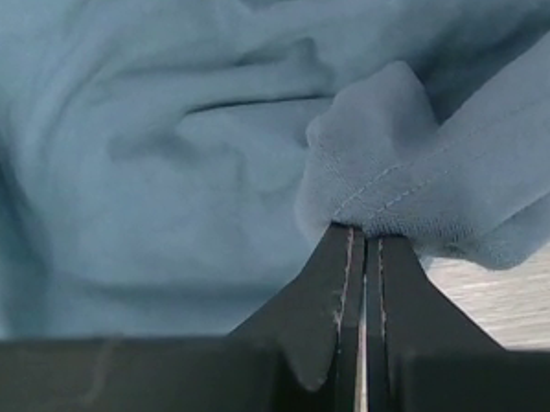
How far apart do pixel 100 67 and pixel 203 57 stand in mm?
53

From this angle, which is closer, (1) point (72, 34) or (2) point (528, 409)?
(2) point (528, 409)

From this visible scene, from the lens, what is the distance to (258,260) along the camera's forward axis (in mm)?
356

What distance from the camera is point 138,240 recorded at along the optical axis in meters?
0.371

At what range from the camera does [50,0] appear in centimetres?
36.5

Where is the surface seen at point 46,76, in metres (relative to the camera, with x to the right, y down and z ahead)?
(-0.114, -0.066, 0.378)

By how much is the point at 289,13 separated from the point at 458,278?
0.498 feet

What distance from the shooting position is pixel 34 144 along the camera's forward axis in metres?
0.384

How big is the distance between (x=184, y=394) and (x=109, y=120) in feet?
1.129

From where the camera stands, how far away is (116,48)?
1.186ft

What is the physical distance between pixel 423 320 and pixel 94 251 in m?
0.312

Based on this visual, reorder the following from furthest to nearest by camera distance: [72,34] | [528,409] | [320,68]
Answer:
1. [72,34]
2. [320,68]
3. [528,409]

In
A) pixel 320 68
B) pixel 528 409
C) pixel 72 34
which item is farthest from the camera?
pixel 72 34

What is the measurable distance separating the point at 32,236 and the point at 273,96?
14.9 cm

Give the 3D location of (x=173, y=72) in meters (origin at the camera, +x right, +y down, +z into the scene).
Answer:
(-0.048, -0.065, 0.358)

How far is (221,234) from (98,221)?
65 mm

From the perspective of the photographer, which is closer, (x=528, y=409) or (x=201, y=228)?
(x=528, y=409)

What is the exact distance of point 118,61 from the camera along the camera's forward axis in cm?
36.3

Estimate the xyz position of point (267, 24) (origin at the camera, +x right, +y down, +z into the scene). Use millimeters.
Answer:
(-3, -85, 335)

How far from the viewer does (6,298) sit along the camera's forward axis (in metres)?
0.376

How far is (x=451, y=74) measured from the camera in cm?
32.2

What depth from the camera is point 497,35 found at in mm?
311
